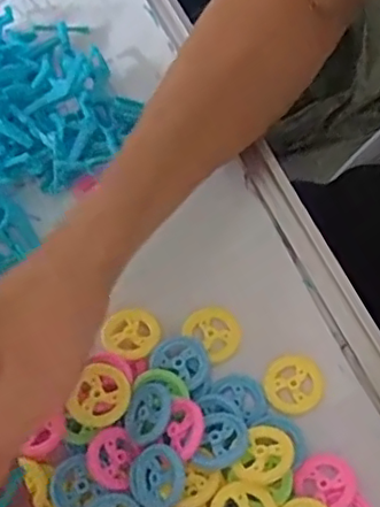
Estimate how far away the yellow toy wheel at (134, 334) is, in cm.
34.5
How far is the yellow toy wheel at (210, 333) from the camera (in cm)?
35.1
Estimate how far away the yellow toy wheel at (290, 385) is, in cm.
33.9
